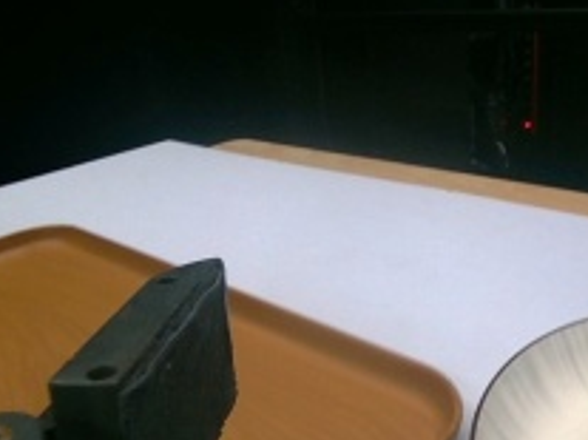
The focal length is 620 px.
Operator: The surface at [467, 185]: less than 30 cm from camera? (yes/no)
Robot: No.
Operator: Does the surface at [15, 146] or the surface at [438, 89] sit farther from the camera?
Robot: surface at [438, 89]
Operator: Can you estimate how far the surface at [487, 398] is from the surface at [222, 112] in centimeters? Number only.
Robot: 142
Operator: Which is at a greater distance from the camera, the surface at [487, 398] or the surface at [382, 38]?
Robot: surface at [382, 38]
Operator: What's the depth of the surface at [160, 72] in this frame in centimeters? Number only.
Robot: 143
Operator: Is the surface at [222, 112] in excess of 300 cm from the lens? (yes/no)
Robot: No.
